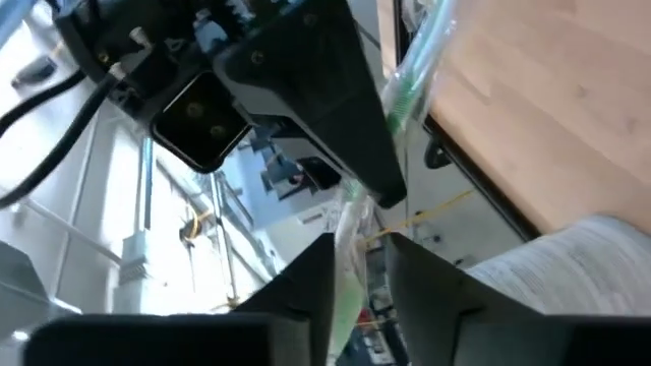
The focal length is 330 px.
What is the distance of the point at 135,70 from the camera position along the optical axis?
14.4 cm

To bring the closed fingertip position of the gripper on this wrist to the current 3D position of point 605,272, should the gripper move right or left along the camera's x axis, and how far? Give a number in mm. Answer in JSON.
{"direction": "right", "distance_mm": 223}

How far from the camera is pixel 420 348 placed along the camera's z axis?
7.7 cm

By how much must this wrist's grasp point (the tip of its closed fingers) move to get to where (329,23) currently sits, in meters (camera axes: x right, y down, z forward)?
(-0.010, -0.081, 0.015)

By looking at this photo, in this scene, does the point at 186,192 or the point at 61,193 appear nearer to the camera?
the point at 61,193

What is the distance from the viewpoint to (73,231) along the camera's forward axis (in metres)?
2.777

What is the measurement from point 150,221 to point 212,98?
157.24 inches

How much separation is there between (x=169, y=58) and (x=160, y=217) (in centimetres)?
426.0

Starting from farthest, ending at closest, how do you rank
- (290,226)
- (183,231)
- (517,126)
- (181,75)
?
1. (290,226)
2. (183,231)
3. (517,126)
4. (181,75)

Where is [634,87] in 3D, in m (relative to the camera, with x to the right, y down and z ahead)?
(0.235, -0.075, 0.250)

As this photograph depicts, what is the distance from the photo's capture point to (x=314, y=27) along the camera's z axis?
0.403ft

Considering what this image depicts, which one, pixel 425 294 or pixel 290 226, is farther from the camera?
pixel 290 226

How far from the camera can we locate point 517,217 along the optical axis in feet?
1.477

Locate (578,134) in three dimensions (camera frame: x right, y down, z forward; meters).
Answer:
(0.240, -0.050, 0.313)

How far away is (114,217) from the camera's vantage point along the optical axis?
334.9 cm

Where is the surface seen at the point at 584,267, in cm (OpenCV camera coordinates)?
(21.9, 7.0, 27.8)

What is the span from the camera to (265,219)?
5.839m

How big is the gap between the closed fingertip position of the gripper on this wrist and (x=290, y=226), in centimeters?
603.6

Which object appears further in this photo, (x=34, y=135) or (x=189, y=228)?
(x=189, y=228)

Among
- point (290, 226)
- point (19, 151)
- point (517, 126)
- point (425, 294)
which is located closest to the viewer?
point (425, 294)

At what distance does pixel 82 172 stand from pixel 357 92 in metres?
3.918

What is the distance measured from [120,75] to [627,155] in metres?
0.370

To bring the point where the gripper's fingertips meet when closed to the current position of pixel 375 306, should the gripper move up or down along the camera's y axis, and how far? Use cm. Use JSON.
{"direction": "down", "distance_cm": 114.7}

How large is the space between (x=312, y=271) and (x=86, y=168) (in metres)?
4.008

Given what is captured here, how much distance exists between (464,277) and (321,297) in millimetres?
32

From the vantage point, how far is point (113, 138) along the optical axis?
3.786 meters

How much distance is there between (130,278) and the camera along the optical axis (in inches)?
118.04
